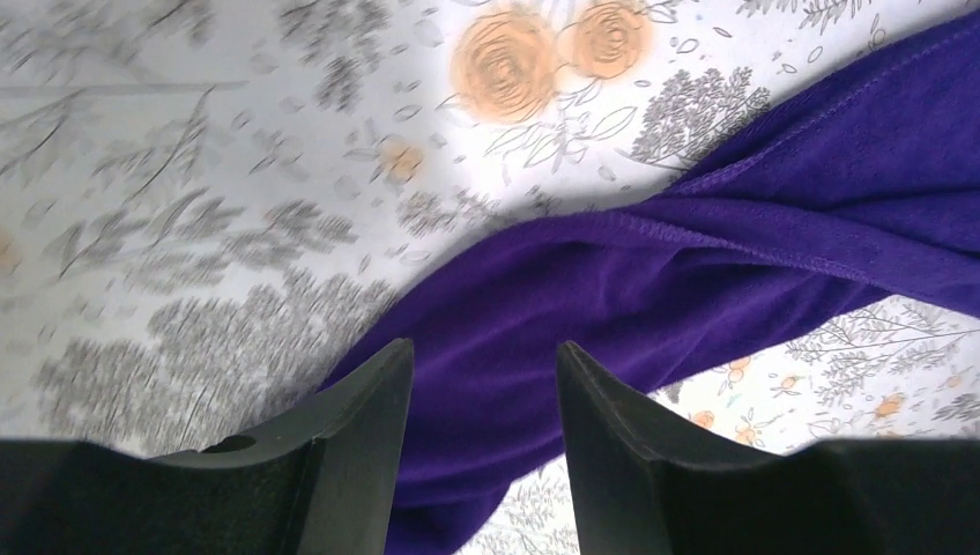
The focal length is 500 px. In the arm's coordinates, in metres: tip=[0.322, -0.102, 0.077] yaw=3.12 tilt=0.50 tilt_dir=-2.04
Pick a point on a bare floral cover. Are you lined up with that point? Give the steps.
Bare floral cover: at (264, 150)
Going straight down, the gripper lands at: (450, 268)
Offset right in the picture ≈ -0.065 m
Offset up in the picture ≈ 0.049 m
Picture right, in the arm's axes = (cos(yaw), sin(yaw)) = (cos(3.12), sin(3.12)) = (-1.000, 0.022)
Picture up, in the arm's axes = (-sin(yaw), cos(yaw)) = (-0.022, -1.000)
Move = offset right × picture right + offset up × picture up = -0.065 × (-1.000, 0.022) + 0.049 × (-0.022, -1.000) = (0.064, -0.050) m
New position = tip + move = (0.322, -0.102) + (0.064, -0.050) = (0.386, -0.152) m
Distance to move = √(0.064² + (-0.050)²) = 0.081 m
Lined up (within 0.02 m)? 0.081 ≥ 0.02, so no
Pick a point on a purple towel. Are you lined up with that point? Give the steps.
Purple towel: at (822, 219)
Going straight down, the gripper lands at: (450, 268)
Offset right in the picture ≈ 0.168 m
Offset up in the picture ≈ 0.015 m
Picture right, in the arm's axes = (cos(yaw), sin(yaw)) = (cos(3.12), sin(3.12)) = (-1.000, 0.022)
Picture up, in the arm's axes = (-sin(yaw), cos(yaw)) = (-0.022, -1.000)
Move = offset right × picture right + offset up × picture up = 0.168 × (-1.000, 0.022) + 0.015 × (-0.022, -1.000) = (-0.168, -0.011) m
New position = tip + move = (0.322, -0.102) + (-0.168, -0.011) = (0.154, -0.113) m
Distance to move = √((-0.168)² + (-0.011)²) = 0.168 m
Lined up (within 0.02 m)? 0.168 ≥ 0.02, so no
